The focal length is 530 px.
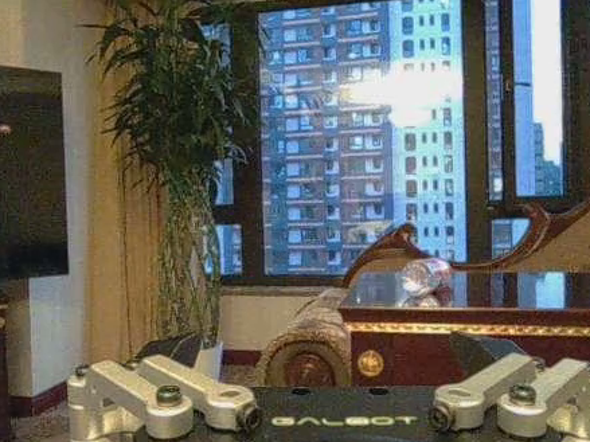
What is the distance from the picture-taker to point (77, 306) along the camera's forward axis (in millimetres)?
2420

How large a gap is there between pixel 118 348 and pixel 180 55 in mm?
1359

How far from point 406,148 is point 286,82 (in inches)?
27.42

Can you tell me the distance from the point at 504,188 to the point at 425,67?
0.716m

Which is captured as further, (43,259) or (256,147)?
(256,147)

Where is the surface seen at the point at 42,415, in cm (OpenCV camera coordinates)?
(-105.7, 81.6, 222.2)

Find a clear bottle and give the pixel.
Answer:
(422,277)

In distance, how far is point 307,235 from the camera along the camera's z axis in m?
2.748

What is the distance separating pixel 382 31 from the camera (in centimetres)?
265.3

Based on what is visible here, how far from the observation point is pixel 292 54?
2709mm

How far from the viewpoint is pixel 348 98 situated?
2692mm

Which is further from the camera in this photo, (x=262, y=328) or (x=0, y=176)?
(x=262, y=328)

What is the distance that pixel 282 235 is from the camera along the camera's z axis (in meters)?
2.759

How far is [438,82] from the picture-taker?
263.7 centimetres

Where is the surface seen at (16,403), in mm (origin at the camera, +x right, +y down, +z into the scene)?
(-1129, 742, 2154)

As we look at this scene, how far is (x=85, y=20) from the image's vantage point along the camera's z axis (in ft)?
7.981

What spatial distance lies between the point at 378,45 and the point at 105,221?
158.1 cm
